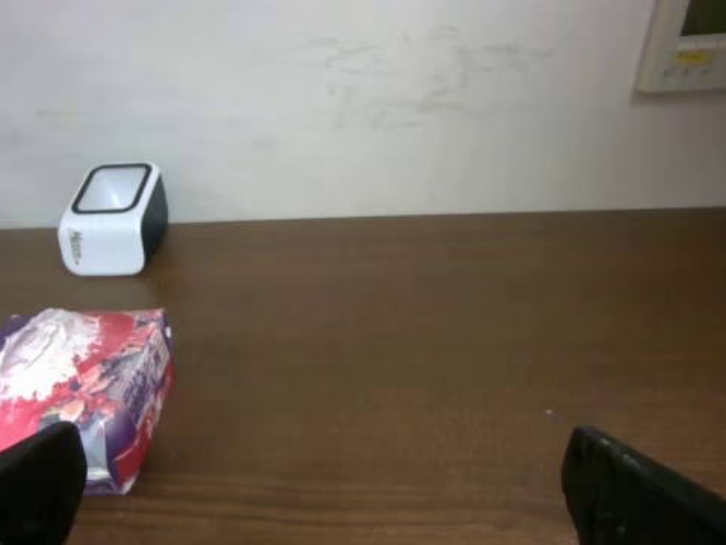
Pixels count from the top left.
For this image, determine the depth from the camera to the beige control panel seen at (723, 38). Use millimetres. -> approximately 534 mm
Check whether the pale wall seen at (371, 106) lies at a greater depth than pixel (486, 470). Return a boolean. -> true
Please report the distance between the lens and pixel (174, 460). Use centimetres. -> approximately 29.7 cm
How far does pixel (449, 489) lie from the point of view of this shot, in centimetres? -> approximately 28.3 cm
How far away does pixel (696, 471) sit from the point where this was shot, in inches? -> approximately 11.7 in
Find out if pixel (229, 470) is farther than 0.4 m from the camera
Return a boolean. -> false
